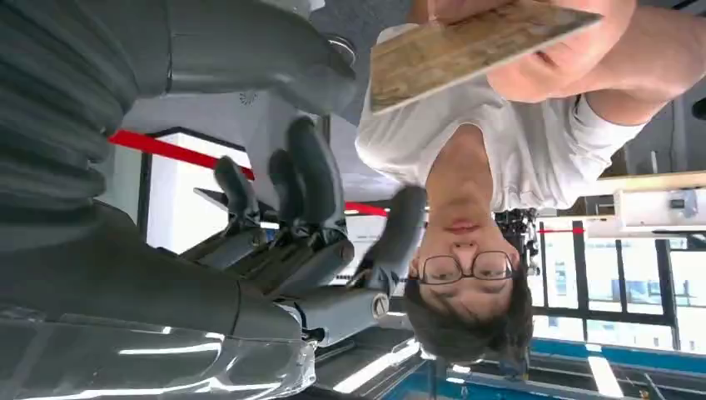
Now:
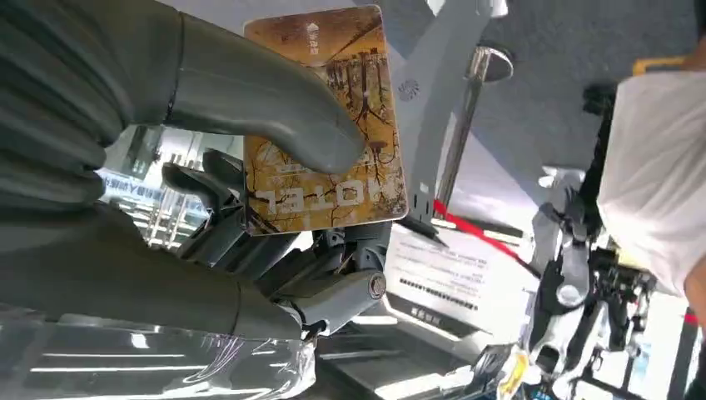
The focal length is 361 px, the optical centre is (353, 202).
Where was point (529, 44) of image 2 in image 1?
[358, 29]
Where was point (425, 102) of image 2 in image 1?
[267, 103]
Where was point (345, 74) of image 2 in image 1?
out of view
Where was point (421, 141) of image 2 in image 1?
[273, 139]
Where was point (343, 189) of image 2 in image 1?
out of view
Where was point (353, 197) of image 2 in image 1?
out of view
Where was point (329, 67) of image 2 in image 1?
out of view
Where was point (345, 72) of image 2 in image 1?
out of view
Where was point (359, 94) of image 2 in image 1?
out of view
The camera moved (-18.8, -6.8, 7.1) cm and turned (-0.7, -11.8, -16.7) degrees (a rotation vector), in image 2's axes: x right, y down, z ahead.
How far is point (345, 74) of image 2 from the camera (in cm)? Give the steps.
In image 1: out of view, so can't triangulate
Depth by eye ≈ 11.9 cm
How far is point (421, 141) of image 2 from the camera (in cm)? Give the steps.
In image 1: (273, 139)
Lens distortion: small
With the camera's turn undone = (273, 139) rotated by (0.7, 11.8, 16.7) degrees = (369, 126)
Shift in x = 369 - 421 = -52 px
Pixels from centre = 369 - 353 = 16 px
Depth = (focal length * move right - pixels from centre * move ahead) / shift = (361 * (-18.8) - 16 * 7.1) / (-52) = (-6786.8 - 113.6) / (-52) = -6900.4 / (-52) = 132.7 cm
